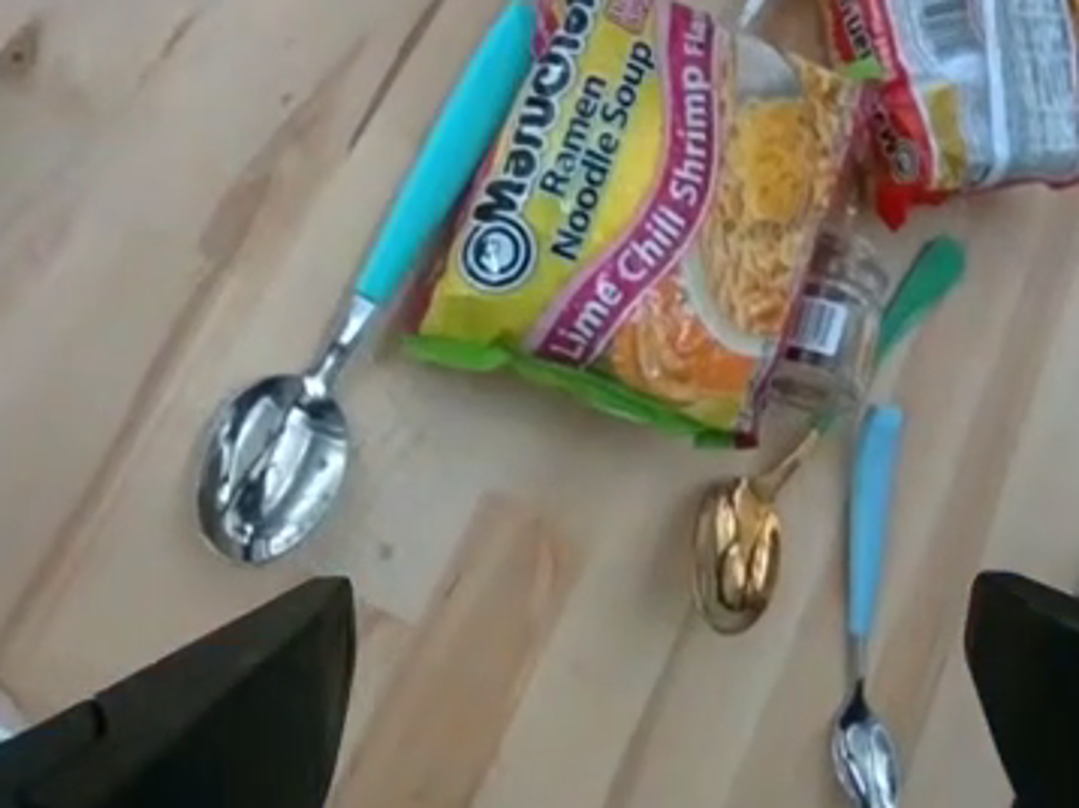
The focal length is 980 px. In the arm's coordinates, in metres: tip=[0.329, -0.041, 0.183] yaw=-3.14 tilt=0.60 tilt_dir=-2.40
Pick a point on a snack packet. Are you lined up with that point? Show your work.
Snack packet: pixel (610, 284)
Spot straight below the gripper: (319, 535)
Error right in the picture ≈ 0.077 m
Error up in the picture ≈ 0.072 m
Picture right, in the arm's axes = (cos(yaw), sin(yaw)) = (cos(-3.14), sin(-3.14)) = (-1.000, -0.002)
Picture up, in the arm's axes = (-sin(yaw), cos(yaw)) = (0.002, -1.000)
Move = error right × picture right + error up × picture up = 0.077 × (-1.000, -0.002) + 0.072 × (0.002, -1.000) = (-0.077, -0.072) m
New position = tip + move = (0.329, -0.041) + (-0.077, -0.072) = (0.252, -0.113) m
Length of the move = √((-0.077)² + (-0.072)²) = 0.105 m
Lined up (within 0.02 m)? 0.105 ≥ 0.02, so no
